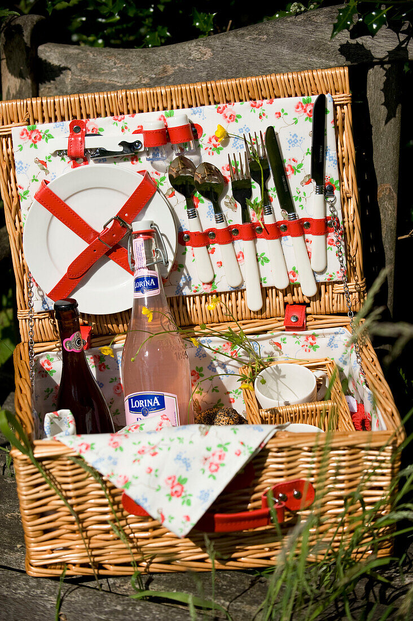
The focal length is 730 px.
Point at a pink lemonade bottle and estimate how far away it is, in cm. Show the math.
Position in the image: (153, 343)
Opposite edges: (140, 222), (161, 418)
Apparent size = sqrt((161 - 140)^2 + (418 - 222)^2) = 197 px
True size ≈ 21.8 cm
Depth = focal length * true size / apparent size = 730 * 21.8 / 197 = 80.8 cm
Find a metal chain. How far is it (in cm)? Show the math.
Position in the image: (345, 278)
Opposite edges: (326, 188), (367, 385)
Apparent size = sqrt((367 - 326)^2 + (385 - 188)^2) = 201 px
True size ≈ 23.3 cm
Depth = focal length * true size / apparent size = 730 * 23.3 / 201 = 84.6 cm
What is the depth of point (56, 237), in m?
0.84
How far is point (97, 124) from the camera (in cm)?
83.3
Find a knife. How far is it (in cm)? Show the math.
Position in the image: (319, 180)
Opposite edges: (319, 95), (319, 271)
Apparent size = 271 - 95 = 176 px
True size ≈ 20.1 cm
Depth = focal length * true size / apparent size = 730 * 20.1 / 176 = 83.4 cm
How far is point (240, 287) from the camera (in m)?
0.87
